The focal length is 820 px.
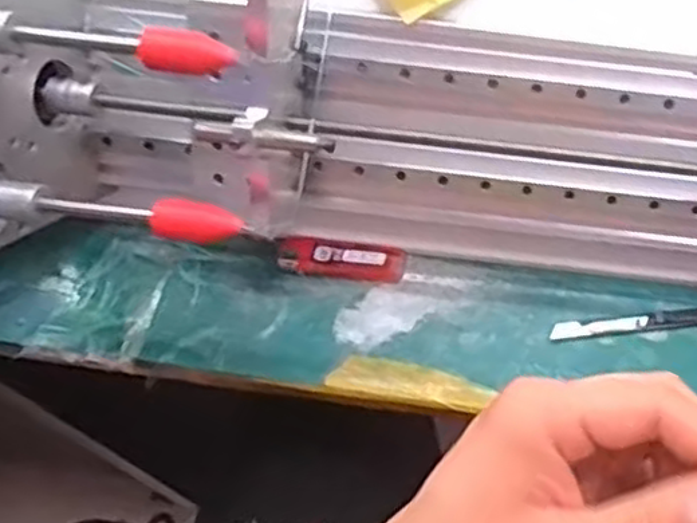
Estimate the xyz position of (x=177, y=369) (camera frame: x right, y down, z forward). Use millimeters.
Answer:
(-95, 64, 549)

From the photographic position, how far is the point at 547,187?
0.470m

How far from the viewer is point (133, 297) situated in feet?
1.869

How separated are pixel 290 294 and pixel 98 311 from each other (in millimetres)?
112

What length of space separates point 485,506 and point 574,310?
0.860ft

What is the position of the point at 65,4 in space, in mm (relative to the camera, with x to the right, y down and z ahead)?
(-146, -141, 499)

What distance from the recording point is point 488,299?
51.9 centimetres

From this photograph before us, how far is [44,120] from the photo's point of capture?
51.3 centimetres

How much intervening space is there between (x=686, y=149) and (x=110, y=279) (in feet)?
1.205

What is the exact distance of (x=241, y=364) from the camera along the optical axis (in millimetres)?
538

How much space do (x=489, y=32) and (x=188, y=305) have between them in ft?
0.829

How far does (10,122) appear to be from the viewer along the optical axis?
0.481m

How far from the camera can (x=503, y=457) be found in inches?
10.59

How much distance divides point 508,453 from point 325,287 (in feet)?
0.954

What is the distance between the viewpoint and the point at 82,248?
23.76 inches

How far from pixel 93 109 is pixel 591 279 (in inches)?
12.10

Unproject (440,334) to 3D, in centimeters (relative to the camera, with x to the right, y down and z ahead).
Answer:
(5.9, 4.6, 51.9)

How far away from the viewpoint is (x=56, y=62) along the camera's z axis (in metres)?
0.511
